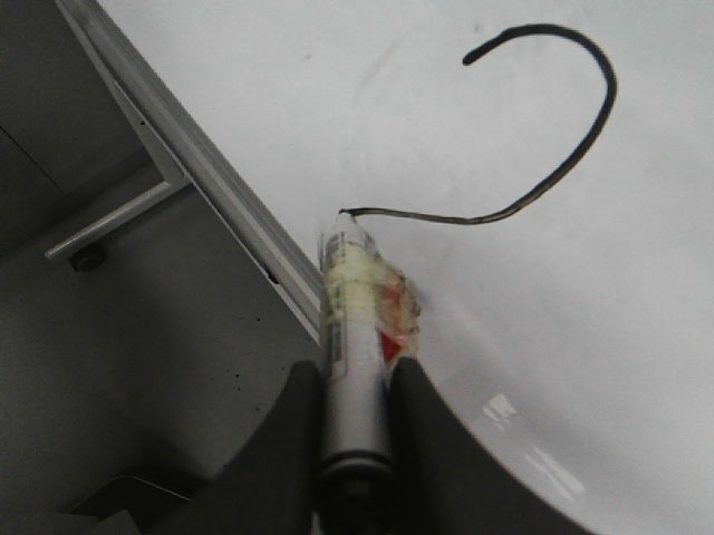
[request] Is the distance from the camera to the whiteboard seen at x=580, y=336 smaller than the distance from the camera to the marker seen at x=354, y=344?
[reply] no
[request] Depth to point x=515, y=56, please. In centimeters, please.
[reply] 15.8 centimeters
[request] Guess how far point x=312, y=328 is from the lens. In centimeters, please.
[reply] 24.0 centimeters
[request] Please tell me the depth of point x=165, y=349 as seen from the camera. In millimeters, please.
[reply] 1139 millimeters
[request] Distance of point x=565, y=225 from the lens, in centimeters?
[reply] 16.1 centimeters
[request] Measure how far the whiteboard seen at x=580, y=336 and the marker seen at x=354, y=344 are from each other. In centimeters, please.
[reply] 8.6 centimeters
